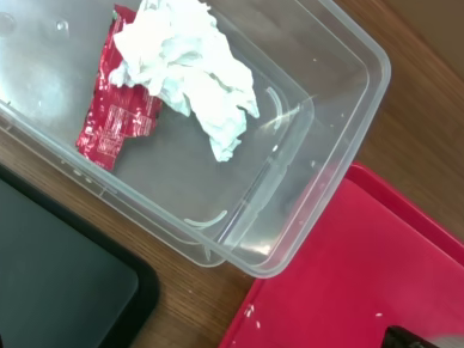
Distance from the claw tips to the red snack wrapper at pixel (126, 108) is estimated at 9 in.
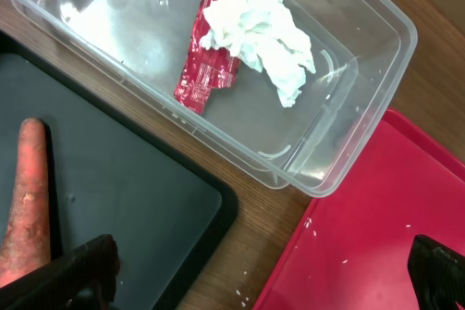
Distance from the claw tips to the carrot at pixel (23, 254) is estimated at 10 in.
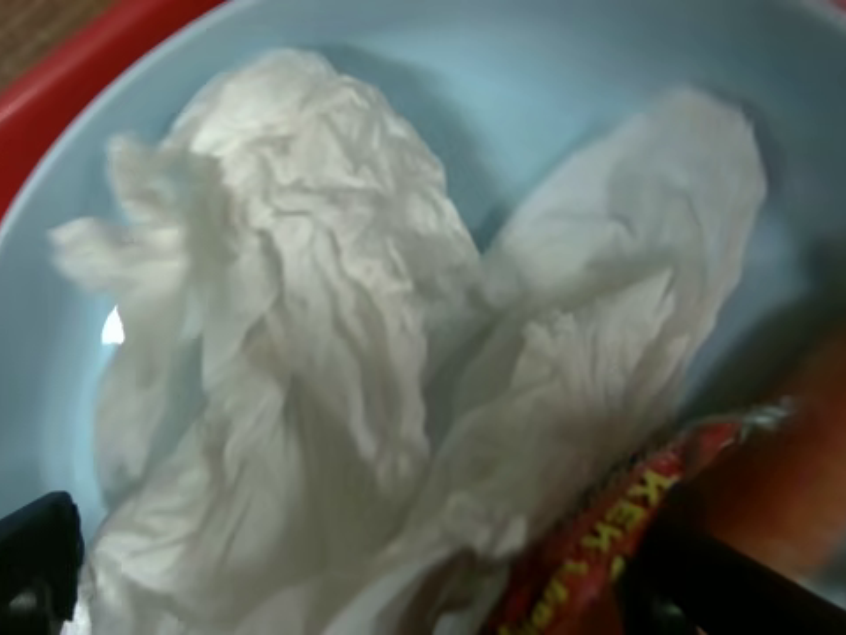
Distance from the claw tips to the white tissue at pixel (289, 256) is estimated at 2 in.
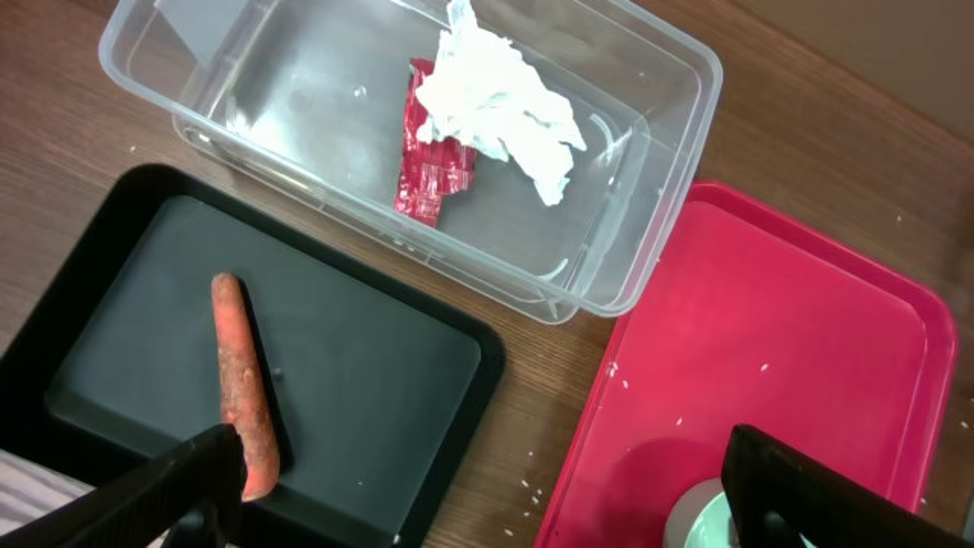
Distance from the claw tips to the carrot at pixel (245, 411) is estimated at 11 in.
